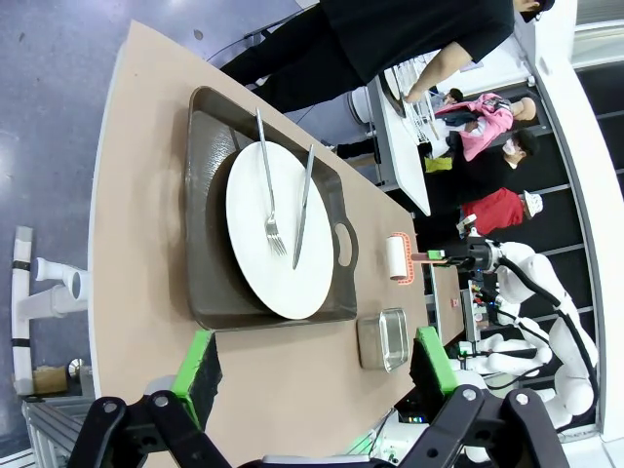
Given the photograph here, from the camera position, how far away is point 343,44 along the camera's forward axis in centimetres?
102.6

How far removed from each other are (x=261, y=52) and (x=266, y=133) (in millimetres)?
933

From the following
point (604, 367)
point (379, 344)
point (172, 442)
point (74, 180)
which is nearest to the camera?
point (172, 442)

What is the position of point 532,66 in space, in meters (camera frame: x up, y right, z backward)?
(1.855, 2.384, -2.968)

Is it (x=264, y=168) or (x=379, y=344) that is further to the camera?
(x=379, y=344)

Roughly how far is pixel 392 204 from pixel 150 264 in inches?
35.04

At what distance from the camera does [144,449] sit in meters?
0.09

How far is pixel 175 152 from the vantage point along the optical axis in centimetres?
37.1

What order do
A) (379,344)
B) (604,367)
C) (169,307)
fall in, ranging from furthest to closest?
1. (604,367)
2. (379,344)
3. (169,307)

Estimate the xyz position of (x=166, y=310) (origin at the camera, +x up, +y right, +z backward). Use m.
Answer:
(-0.070, -0.142, -0.323)

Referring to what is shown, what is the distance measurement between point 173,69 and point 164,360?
339mm

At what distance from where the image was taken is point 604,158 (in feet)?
8.43

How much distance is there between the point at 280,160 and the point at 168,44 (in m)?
0.24

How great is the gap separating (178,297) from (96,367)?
117mm

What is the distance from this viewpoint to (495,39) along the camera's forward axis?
2.937ft

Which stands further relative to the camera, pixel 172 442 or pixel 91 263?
pixel 91 263

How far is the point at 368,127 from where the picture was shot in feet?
11.74

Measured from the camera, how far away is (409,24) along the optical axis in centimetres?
93.3

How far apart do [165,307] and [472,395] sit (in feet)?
0.98

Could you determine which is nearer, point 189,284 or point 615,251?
point 189,284

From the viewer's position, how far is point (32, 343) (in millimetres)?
720

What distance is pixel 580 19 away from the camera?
2.33 m

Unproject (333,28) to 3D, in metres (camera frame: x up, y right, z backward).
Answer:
(0.688, 0.074, -1.019)
